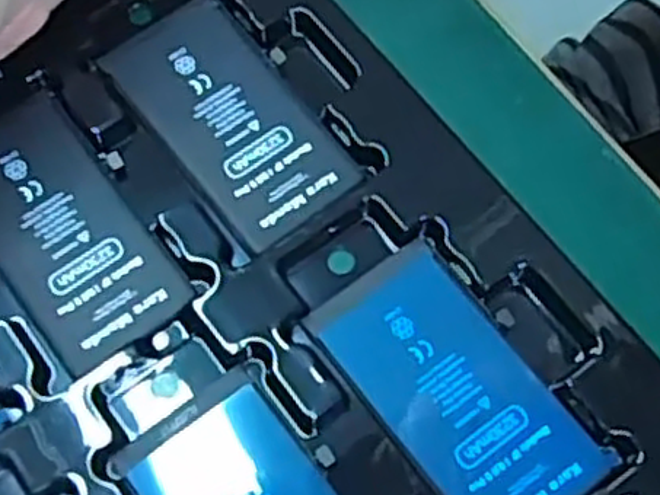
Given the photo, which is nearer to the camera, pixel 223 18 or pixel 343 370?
pixel 343 370

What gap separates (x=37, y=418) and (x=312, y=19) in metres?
0.147

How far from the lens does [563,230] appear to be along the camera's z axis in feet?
0.928

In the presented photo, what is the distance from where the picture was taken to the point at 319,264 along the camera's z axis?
0.943 ft

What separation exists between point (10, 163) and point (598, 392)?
18.5 cm

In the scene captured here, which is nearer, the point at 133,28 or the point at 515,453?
the point at 515,453

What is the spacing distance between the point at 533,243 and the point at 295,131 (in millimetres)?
80

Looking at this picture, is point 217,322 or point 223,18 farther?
point 223,18

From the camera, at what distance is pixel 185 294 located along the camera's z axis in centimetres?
27.6

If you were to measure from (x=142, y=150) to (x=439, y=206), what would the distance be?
0.093 meters

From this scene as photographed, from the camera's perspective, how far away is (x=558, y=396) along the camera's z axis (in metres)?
0.268

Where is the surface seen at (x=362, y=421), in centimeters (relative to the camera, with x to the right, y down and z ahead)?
(0.9, 4.8, 26.5)

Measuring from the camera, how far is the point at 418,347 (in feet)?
0.892

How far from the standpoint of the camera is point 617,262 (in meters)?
0.283

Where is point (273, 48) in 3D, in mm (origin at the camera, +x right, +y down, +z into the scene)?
(-18, -64, 304)

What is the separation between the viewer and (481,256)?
0.276m

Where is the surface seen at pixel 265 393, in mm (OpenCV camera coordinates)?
(-18, 41, 267)

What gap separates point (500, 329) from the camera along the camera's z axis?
0.901ft

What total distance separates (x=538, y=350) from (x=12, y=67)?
7.11 inches

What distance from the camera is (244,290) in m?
0.274

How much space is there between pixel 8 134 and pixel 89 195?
0.033 metres
